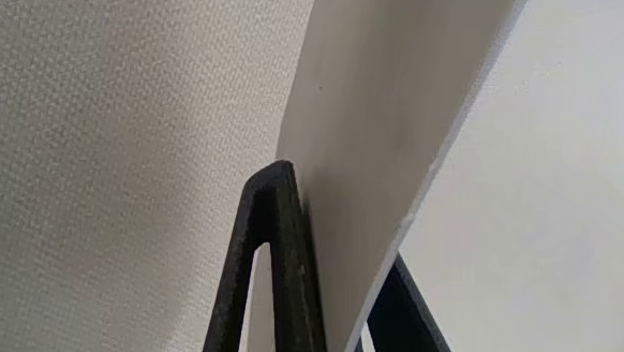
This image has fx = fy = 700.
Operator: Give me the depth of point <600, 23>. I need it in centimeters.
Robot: 37.4 centimeters
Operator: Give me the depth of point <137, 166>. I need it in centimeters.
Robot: 16.9 centimeters
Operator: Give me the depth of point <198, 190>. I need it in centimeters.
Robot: 18.8 centimeters
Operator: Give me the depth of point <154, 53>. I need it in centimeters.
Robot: 16.1 centimeters
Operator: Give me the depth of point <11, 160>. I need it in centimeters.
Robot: 14.1 centimeters
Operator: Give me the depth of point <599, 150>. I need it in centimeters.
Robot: 45.3 centimeters
